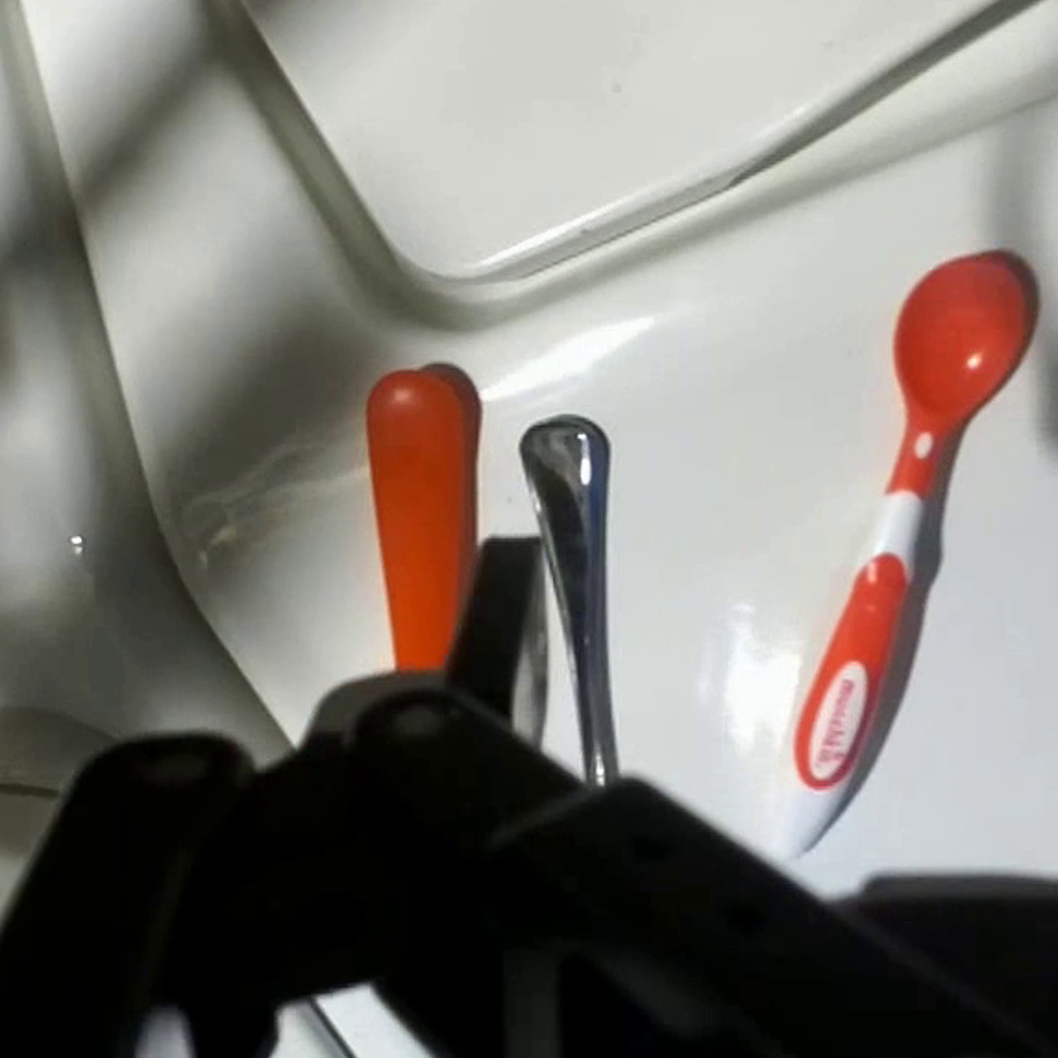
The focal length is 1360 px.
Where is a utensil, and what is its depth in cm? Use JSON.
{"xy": [968, 317], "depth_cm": 28.3}
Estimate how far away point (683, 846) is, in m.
0.091
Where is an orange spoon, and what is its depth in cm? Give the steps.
Position in the image: (424, 400)
Edge pixels: (376, 517), (476, 517)
Span in the image = 476 - 376 = 100 px
True span ≈ 2.3 cm
Distance = focal length * true span / span in the image = 1360 * 2.3 / 100 = 31.3 cm
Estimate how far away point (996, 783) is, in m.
0.332
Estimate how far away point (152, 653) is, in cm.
35.2
